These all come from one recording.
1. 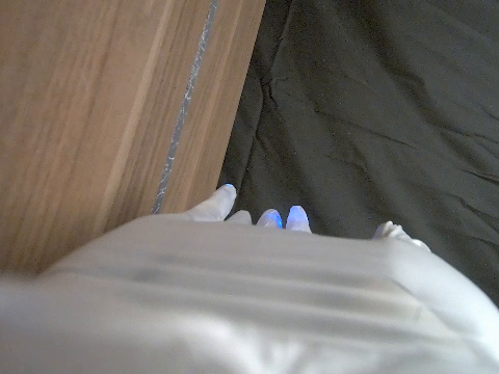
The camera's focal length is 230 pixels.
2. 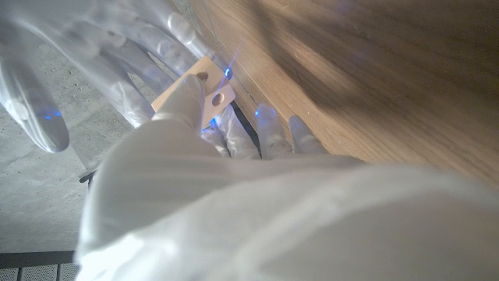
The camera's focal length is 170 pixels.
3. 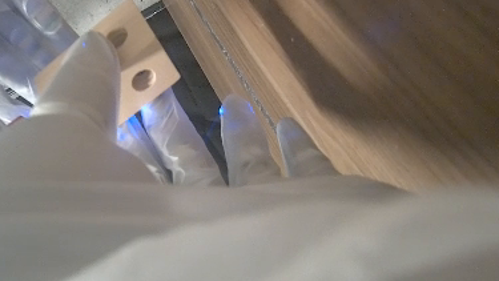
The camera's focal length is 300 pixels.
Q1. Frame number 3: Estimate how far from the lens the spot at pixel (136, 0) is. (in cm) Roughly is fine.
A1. 79 cm.

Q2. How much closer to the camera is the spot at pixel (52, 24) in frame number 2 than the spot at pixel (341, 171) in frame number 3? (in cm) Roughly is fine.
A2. 10 cm.

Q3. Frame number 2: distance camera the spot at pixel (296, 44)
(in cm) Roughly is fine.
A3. 18 cm.

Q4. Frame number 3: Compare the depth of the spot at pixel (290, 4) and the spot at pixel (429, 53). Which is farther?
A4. The spot at pixel (290, 4).

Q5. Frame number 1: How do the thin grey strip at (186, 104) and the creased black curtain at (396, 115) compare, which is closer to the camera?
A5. The thin grey strip.

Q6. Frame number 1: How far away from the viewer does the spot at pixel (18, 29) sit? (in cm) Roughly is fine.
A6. 11 cm.

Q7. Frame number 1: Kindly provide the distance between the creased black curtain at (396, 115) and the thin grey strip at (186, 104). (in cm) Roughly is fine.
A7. 52 cm.

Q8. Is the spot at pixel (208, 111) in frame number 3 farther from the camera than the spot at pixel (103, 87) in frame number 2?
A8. Yes.

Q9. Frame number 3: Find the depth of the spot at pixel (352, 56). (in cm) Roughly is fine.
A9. 15 cm.

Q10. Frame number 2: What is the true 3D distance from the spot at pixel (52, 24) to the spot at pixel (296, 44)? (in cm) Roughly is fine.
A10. 20 cm.

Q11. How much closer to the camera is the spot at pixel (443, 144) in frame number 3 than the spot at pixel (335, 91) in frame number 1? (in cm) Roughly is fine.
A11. 42 cm.

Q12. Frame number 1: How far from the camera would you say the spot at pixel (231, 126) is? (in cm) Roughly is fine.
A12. 52 cm.

